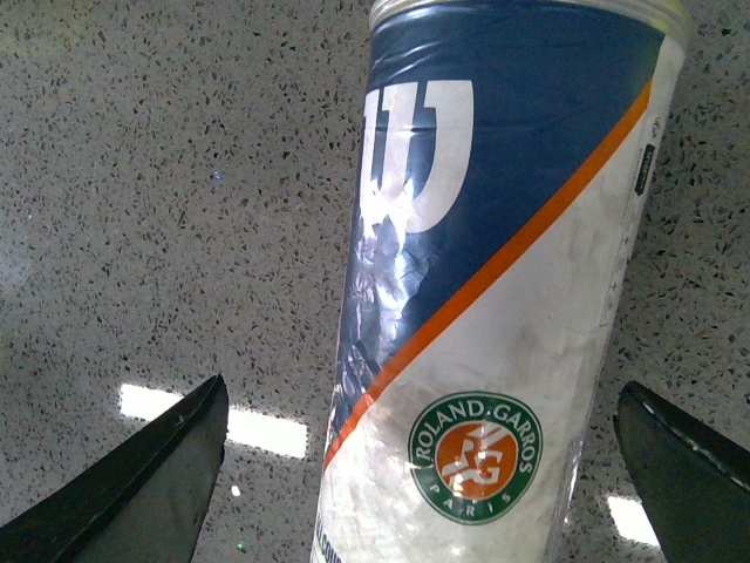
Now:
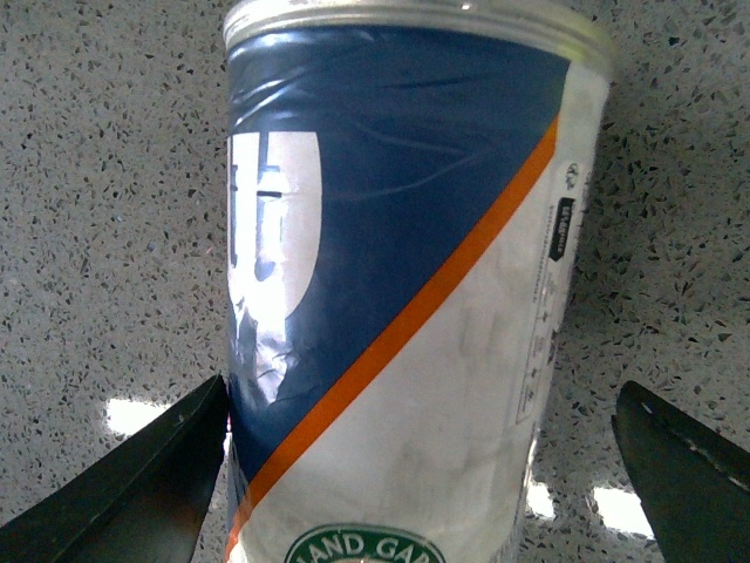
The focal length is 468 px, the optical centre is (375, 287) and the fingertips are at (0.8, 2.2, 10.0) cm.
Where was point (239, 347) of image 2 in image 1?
[376, 258]
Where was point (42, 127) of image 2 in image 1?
[154, 94]
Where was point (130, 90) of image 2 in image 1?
[237, 63]
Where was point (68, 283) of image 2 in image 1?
[166, 233]
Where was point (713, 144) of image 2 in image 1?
out of view
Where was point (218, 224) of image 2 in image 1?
[308, 183]
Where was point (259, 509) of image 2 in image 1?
[390, 388]
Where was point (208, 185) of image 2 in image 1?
[301, 149]
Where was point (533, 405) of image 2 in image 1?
[610, 315]
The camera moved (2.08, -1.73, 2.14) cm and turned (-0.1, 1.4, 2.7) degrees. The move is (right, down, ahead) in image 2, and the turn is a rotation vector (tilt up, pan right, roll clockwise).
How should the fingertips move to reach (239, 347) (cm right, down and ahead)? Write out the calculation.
Same point in image 1: (376, 258)
Lens distortion: small
Corrected for the turn = (376, 258) rotated by (0.1, -1.4, -2.7) degrees = (363, 257)
Parallax in x = 363 - 239 = 124 px
Pixels from centre = 363 - 375 = -12 px
Depth = (focal length * move right - pixels from centre * move ahead) / parallax = (468 * 2.08 - (-12) * 2.14) / 124 = (973.44 - (-25.68)) / 124 = 999.12 / 124 = 8.1 cm
Right of the camera = (x - centre x) * depth / focal length = (239 - 375) * 8.1 / 468 = -2.4 cm
Down from the camera = (y - centre y) * depth / focal length = (347 - 287) * 8.1 / 468 = 1.0 cm
From the fingertips = (right, down, depth) - fingertips = (-2.4, 1.0, 8.1) - (0.8, 2.2, 10.0) = (-3.2, -1.2, -1.9) cm
Would closing now pinch that exact spot? no
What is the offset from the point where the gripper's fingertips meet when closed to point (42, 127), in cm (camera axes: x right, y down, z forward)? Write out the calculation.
Same point in image 1: (154, 94)
Lens distortion: small
Corrected for the turn = (154, 94) rotated by (0.1, -1.4, -2.7) degrees = (131, 102)
Parallax in x = 131 - 42 = 89 px
Pixels from centre = 131 - 375 = -244 px
Depth = (focal length * move right - pixels from centre * move ahead) / parallax = (468 * 2.08 - (-244) * 2.14) / 89 = (973.44 - (-522.16)) / 89 = 1495.6 / 89 = 16.8 cm
Right of the camera: about -12.1 cm
Down from the camera: about -5.8 cm
From the fingertips = (right, down, depth) - fingertips = (-12.1, -5.8, 16.8) - (0.8, 2.2, 10.0) = (-12.9, -8.0, 6.8) cm
Would closing now pinch that exact spot? no
